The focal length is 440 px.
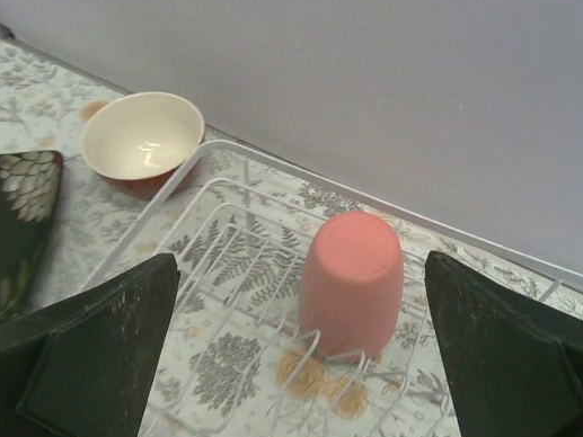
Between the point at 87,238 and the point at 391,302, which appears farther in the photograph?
the point at 87,238

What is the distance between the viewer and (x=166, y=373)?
0.359 m

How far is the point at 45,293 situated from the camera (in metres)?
0.398

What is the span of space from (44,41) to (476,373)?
68.4 cm

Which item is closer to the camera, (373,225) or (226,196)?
(373,225)

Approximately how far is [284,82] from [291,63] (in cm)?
2.5

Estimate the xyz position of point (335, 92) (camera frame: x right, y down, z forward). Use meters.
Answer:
(0.041, -0.116, 0.406)

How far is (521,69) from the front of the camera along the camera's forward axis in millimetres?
301

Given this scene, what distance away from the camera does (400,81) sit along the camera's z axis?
0.362 m

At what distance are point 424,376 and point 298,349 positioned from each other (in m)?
0.104

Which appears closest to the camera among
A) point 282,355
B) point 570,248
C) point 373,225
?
point 373,225

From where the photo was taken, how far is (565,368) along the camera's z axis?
0.069 metres

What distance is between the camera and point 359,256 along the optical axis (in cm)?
26.8

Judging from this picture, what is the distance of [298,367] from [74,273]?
0.724 feet

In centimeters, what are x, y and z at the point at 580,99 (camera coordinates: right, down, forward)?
(20.0, -8.2, 29.6)

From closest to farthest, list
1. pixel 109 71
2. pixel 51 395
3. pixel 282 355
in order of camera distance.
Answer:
pixel 51 395, pixel 282 355, pixel 109 71

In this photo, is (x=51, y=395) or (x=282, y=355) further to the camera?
(x=282, y=355)

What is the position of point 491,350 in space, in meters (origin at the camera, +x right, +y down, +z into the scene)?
(0.044, 0.029, 0.097)

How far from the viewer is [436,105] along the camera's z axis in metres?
0.361

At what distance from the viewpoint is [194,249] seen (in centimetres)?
42.4

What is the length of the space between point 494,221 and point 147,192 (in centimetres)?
33.0

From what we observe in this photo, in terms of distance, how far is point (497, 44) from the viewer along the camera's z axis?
296mm

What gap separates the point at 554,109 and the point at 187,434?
36.0 cm
